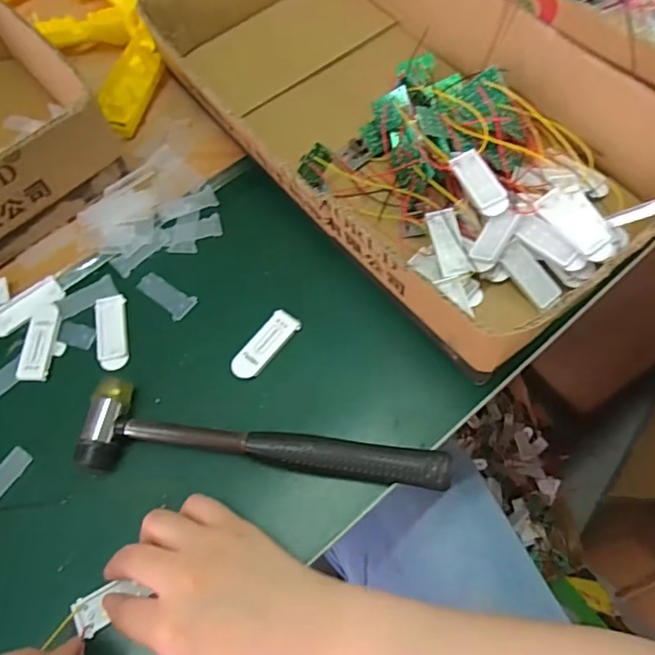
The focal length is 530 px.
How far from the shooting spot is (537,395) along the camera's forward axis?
1.099 m

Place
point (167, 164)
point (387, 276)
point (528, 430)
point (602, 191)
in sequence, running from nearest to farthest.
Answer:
point (387, 276), point (602, 191), point (167, 164), point (528, 430)

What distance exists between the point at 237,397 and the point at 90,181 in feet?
0.696

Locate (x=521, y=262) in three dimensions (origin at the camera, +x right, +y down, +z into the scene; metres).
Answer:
(0.137, -0.046, 0.376)

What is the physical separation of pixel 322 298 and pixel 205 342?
9.2 cm

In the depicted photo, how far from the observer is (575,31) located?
1.298 feet

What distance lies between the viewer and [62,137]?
1.223 ft

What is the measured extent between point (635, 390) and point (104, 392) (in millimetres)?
920

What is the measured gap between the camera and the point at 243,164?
0.457 m

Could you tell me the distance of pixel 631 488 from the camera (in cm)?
97.1

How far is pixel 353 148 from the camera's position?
44.6 cm

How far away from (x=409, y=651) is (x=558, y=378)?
0.904 meters

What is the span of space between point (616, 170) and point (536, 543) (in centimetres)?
77.3

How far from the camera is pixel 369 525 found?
1.584 ft

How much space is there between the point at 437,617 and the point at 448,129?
337mm

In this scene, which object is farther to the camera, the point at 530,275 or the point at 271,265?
the point at 271,265

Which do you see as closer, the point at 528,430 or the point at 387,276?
the point at 387,276

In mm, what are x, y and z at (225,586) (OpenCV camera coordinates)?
(-51, 128, 263)

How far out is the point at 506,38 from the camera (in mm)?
434

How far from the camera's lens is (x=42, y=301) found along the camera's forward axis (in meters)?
0.408

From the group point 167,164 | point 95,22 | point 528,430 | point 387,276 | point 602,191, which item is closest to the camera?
point 387,276

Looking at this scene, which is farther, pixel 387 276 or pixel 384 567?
pixel 384 567

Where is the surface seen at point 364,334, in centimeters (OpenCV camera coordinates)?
(2.6, 0.5, 38.3)
